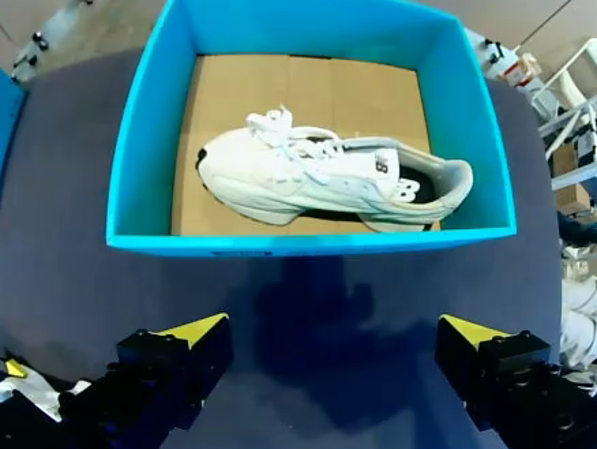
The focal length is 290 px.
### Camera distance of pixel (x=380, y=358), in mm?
333

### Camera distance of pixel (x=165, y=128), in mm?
296

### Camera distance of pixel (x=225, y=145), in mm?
287

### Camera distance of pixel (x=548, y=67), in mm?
1249

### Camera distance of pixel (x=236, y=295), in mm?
330

